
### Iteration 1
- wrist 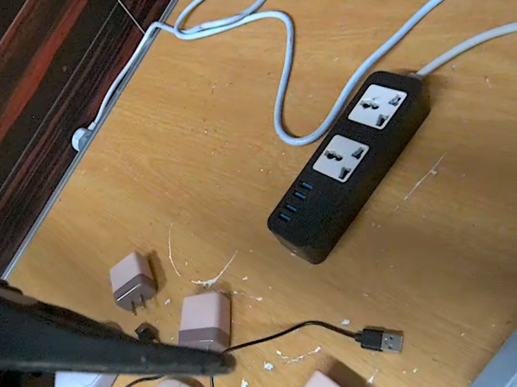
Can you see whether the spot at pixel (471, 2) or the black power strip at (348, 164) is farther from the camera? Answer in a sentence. That would be the spot at pixel (471, 2).

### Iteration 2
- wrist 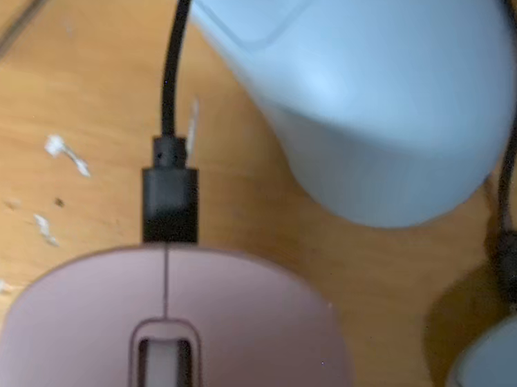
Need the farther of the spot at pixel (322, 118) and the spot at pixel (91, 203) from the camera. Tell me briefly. Farther: the spot at pixel (91, 203)
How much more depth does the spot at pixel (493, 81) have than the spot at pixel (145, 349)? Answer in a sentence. It's 5.6 cm farther away.

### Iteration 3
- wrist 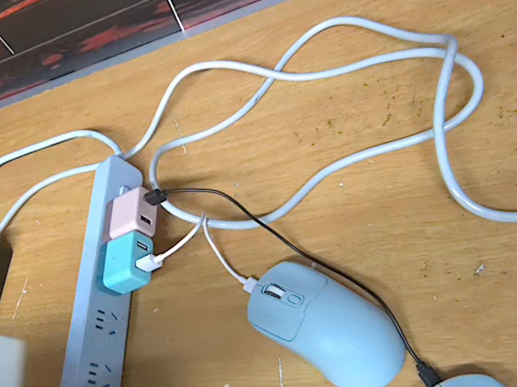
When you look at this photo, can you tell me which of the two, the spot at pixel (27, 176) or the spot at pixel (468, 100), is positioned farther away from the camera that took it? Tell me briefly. Probably the spot at pixel (27, 176).
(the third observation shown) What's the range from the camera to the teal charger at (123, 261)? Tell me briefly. Looks like 35.5 cm.
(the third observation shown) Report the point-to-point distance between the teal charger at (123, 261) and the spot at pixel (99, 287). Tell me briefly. Best guess: 4.0 cm.
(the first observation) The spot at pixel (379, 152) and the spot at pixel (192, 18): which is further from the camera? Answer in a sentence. The spot at pixel (192, 18) is further.
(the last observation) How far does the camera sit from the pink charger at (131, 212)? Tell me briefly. Approximately 37.9 cm.
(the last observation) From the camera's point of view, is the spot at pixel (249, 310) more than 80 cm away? No
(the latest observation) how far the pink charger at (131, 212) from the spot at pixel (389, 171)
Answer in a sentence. I get 21.2 cm.
